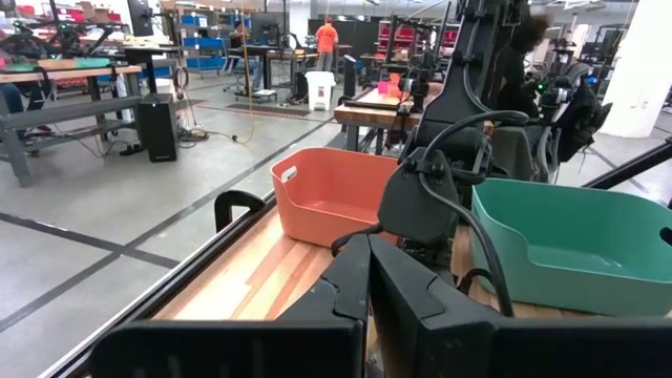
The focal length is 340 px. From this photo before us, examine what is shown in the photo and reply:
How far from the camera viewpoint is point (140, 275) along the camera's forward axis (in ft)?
5.92

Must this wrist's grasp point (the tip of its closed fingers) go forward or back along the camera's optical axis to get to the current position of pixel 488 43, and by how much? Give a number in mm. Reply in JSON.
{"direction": "forward", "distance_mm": 279}

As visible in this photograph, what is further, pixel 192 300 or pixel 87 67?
pixel 87 67

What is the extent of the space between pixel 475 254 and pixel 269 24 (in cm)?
562.9

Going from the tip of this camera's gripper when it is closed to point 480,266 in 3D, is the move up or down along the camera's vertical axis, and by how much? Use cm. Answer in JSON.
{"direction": "down", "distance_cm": 9.2}

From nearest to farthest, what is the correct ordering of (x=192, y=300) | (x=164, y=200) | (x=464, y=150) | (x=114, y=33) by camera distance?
1. (x=464, y=150)
2. (x=192, y=300)
3. (x=164, y=200)
4. (x=114, y=33)

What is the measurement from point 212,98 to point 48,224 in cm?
396.2

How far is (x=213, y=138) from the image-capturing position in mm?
4235

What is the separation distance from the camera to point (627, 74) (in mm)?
4052

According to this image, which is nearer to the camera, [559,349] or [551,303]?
[559,349]

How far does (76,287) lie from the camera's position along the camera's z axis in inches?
66.94

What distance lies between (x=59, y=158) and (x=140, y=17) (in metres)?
1.74

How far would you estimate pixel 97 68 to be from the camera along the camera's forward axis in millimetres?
3173

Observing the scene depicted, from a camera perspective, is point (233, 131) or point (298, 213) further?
point (233, 131)

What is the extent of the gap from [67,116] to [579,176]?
4.72 m

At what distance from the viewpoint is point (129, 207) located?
252.8 cm

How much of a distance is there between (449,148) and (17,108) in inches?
149.65

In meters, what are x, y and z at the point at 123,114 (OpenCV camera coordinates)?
(-2.422, -0.866, 3.801)

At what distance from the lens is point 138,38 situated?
3756mm

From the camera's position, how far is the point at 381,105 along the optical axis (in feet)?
6.13

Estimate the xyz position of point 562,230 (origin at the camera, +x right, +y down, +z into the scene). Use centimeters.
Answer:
(38.5, 6.7, 57.9)

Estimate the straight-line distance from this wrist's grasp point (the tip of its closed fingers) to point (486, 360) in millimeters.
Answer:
71

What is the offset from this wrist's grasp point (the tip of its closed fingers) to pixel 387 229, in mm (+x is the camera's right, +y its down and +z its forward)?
(32, 13, 180)

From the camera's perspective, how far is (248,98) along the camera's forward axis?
227.59 inches

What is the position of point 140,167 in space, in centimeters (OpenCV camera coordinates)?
(-191.8, -23.5, 327.2)

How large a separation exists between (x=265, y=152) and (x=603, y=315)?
11.539ft

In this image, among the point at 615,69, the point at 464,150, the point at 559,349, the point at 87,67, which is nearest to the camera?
the point at 559,349
